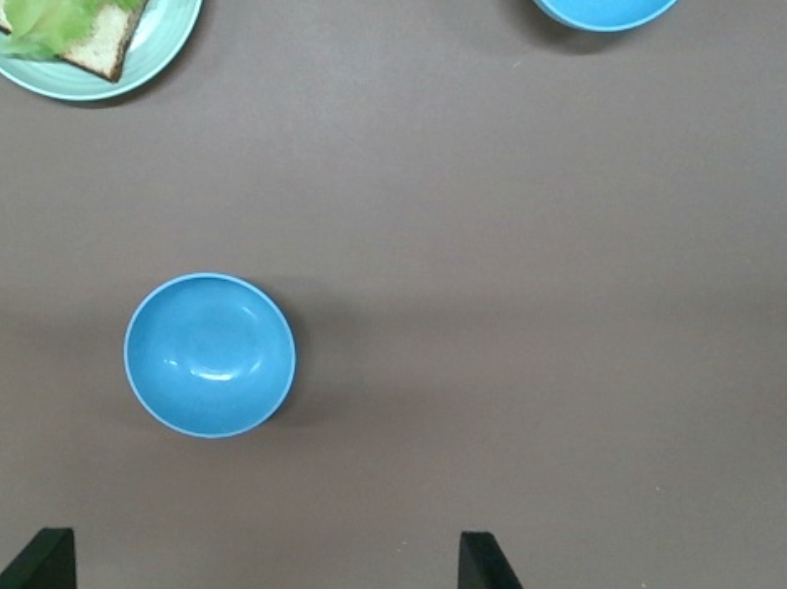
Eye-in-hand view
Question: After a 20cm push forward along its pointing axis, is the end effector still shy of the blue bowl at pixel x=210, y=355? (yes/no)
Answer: yes

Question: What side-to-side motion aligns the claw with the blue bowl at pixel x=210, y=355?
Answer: 7.8cm left

